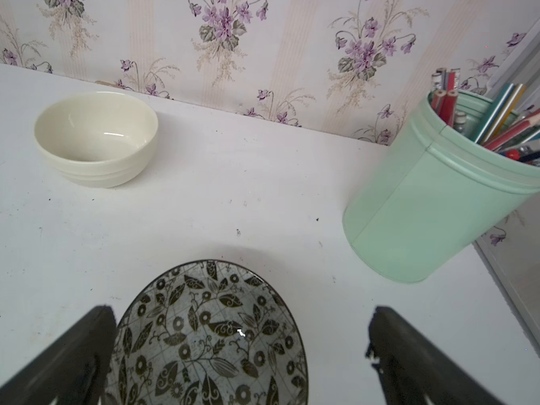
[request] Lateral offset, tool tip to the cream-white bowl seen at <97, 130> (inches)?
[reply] 6.8in to the left
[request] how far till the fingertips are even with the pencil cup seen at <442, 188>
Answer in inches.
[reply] 4.7in
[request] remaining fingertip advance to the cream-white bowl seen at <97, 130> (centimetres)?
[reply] 24.7cm
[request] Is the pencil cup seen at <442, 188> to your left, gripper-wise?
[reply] no
